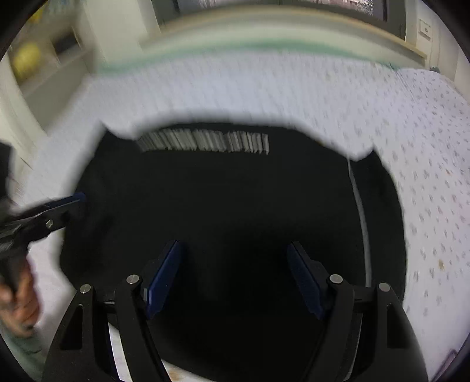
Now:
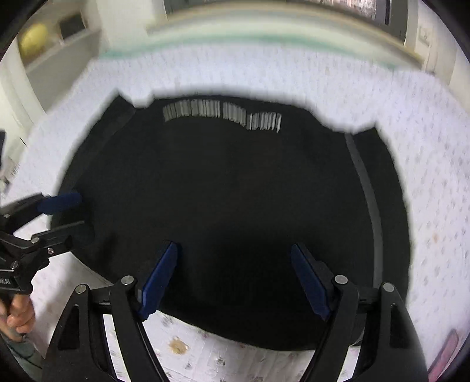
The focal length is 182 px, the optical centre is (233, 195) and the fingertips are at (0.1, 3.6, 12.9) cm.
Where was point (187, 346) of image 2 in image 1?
[183, 376]
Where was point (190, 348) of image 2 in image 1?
[186, 377]
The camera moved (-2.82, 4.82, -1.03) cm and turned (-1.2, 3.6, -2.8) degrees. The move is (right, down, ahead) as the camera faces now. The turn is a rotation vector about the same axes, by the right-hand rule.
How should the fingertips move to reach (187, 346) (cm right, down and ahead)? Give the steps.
Match in image 1: (183, 376)
Lens distortion: too large to triangulate
Depth: about 14.3 cm
Right of the camera: about -5.1 cm
Down from the camera: about 16.5 cm
From the fingertips = (right, down, depth) - fingertips = (-5.1, 16.5, 14.3) - (0.1, 3.6, 12.9) = (-5.2, 12.9, 1.4) cm
Between the fingers? no
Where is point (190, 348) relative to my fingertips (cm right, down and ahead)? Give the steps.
Match in image 1: (186, 377)
Lens distortion: too large to triangulate
Depth: about 14.2 cm
Right of the camera: about -4.7 cm
Down from the camera: about 16.8 cm
From the fingertips = (right, down, depth) - fingertips = (-4.7, 16.8, 14.2) - (0.1, 3.6, 12.9) = (-4.8, 13.2, 1.3) cm
Between the fingers? no
